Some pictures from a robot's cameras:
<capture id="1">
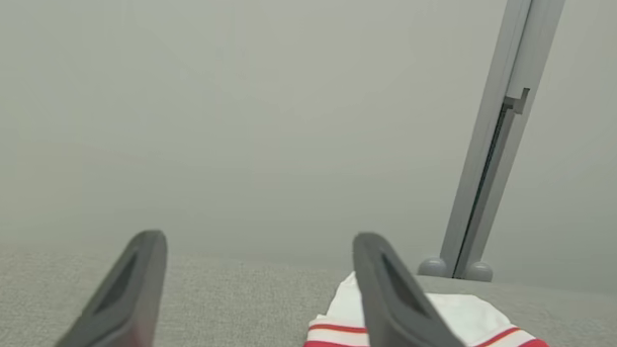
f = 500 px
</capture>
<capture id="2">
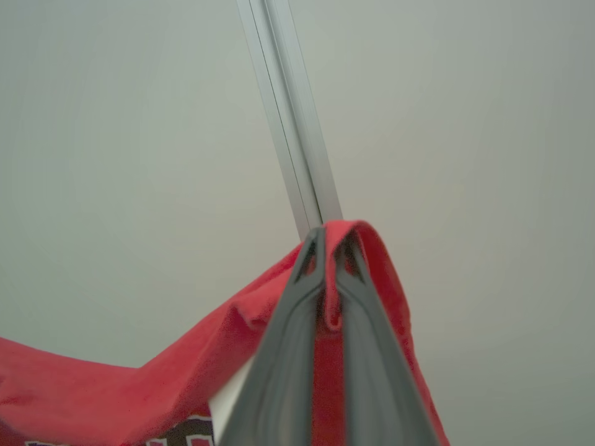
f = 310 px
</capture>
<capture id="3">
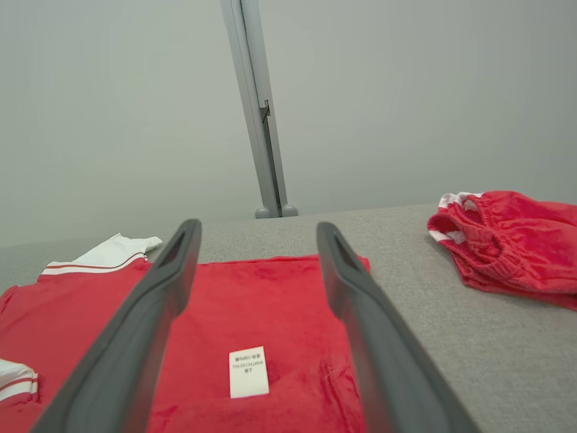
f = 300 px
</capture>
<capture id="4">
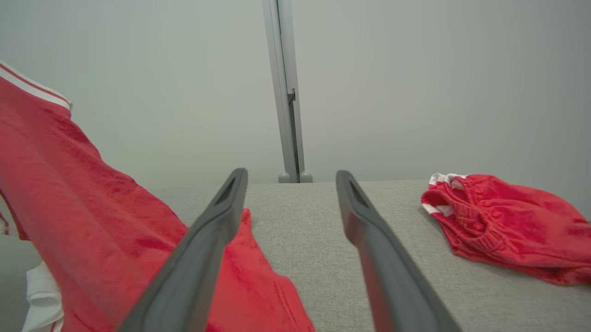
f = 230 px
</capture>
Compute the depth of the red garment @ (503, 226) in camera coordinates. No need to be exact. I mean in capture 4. 23 cm.
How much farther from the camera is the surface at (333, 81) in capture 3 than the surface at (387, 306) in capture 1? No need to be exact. 53 cm.
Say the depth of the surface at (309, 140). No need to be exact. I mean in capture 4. 68 cm.
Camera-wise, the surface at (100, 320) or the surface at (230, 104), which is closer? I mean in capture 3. The surface at (100, 320).
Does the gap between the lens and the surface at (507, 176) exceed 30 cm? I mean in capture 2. Yes.
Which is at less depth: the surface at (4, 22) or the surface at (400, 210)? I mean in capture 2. The surface at (400, 210).
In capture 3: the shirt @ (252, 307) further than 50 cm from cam No.
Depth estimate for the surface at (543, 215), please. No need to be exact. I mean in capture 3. 31 cm.
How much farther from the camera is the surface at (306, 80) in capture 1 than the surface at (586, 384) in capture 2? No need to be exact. 32 cm.
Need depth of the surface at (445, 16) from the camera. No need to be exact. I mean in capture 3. 55 cm.
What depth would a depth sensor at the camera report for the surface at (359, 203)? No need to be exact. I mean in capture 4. 9 cm.
